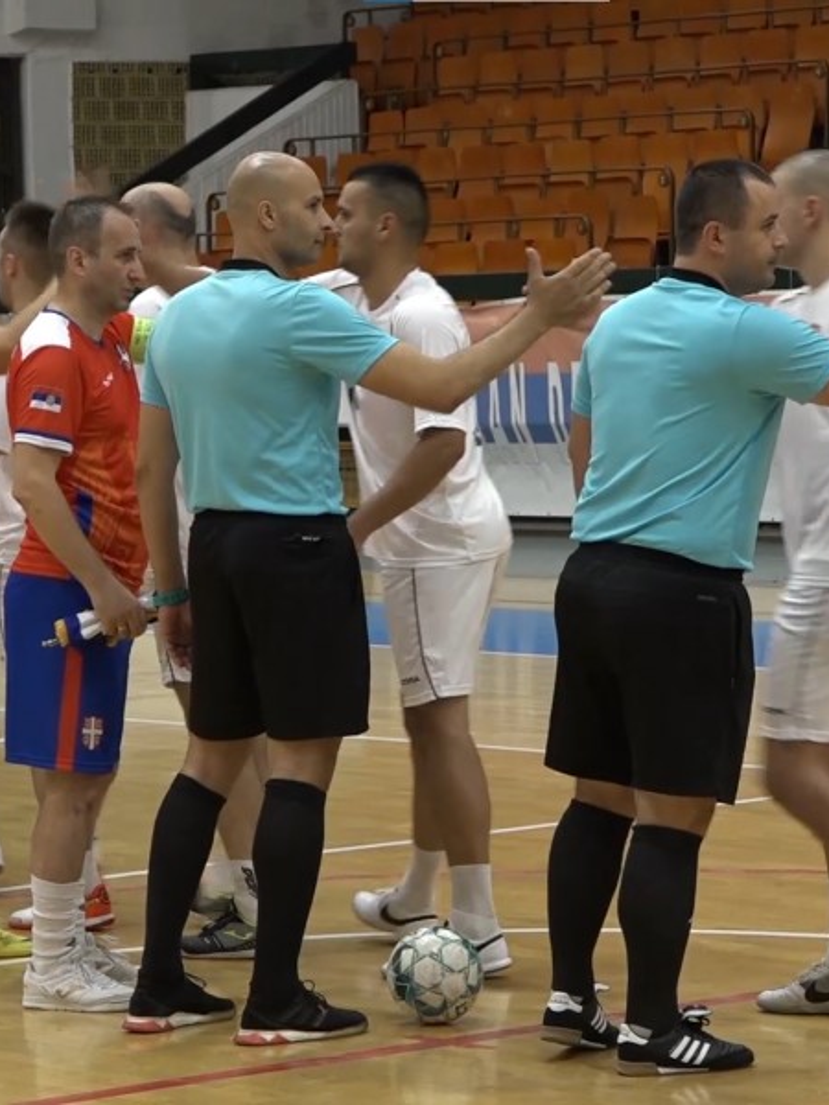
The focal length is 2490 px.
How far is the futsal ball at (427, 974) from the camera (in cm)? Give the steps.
Endpoints: (382, 973), (484, 973)
Physical size ≈ 24.4 cm
Size in pixels = 484 − 382 = 102 px
Depth = focal length × physical size ÷ size in pixels = 2490 × 24.4 ÷ 102 = 595.6 cm
